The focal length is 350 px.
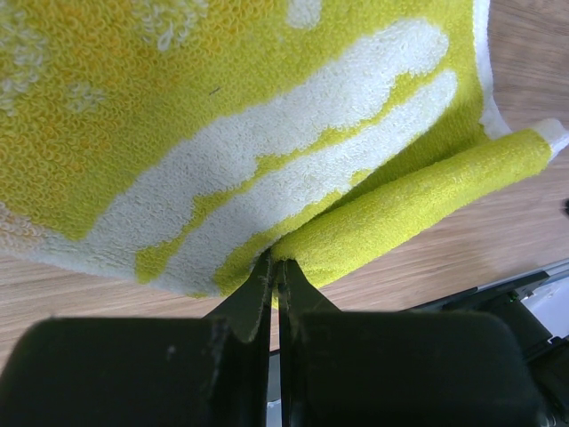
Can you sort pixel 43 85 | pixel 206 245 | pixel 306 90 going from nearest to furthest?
1. pixel 43 85
2. pixel 306 90
3. pixel 206 245

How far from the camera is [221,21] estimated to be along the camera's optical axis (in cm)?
6.9

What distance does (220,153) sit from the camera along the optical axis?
91 millimetres

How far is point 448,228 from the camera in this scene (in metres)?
0.223

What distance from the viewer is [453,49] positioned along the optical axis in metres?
0.099

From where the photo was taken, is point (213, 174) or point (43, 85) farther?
point (213, 174)

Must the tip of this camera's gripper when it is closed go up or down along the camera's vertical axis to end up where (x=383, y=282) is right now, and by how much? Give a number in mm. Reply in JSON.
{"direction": "down", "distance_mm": 29}

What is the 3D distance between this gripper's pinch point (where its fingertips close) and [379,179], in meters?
0.053

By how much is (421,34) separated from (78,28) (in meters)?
0.078

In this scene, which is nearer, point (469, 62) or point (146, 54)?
point (146, 54)

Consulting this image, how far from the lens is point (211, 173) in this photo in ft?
0.310

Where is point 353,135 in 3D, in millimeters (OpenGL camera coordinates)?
(20, 24, -105)

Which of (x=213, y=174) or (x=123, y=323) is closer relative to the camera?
(x=123, y=323)

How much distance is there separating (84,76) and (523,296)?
571 mm

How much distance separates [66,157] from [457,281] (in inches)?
13.13

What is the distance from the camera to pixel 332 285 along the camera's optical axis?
212mm

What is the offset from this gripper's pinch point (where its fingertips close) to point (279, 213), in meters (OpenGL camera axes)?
(0.001, 0.019, 0.031)

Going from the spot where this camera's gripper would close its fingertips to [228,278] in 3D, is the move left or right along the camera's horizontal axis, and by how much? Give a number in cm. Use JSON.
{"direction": "left", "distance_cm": 1.8}

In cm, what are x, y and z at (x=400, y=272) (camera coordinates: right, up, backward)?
(8.1, -4.0, -24.6)

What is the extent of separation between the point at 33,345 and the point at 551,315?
0.816 m

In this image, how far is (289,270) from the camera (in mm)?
115

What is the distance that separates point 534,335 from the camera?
0.376 metres

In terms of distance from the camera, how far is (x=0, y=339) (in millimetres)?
125

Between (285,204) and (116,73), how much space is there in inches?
2.48

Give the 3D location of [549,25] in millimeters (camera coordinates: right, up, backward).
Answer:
(95, 68, -124)

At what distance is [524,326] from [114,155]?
0.452m

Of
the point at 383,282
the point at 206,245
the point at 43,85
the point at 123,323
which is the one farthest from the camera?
the point at 383,282
